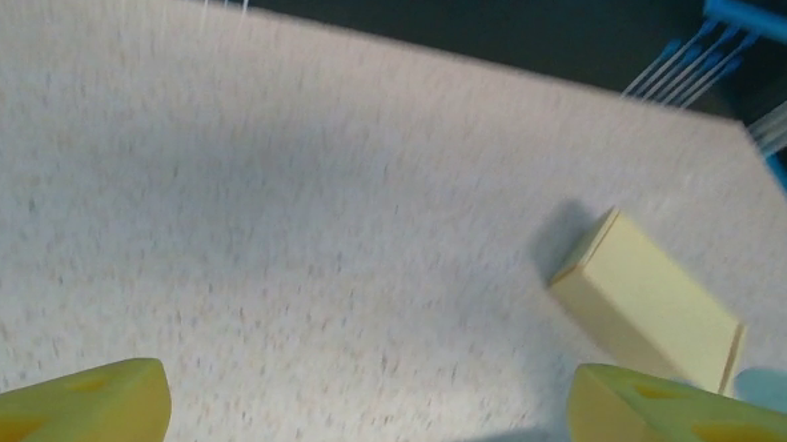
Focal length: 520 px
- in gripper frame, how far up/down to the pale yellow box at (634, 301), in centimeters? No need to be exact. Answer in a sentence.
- The up/down move of the end effector in its own frame that lines it up with the pale yellow box at (634, 301) is 20 cm down.
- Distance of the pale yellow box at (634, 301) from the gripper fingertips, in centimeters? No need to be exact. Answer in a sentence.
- Distance from the claw tips to the pale yellow box at (634, 301) is estimated at 41 cm.
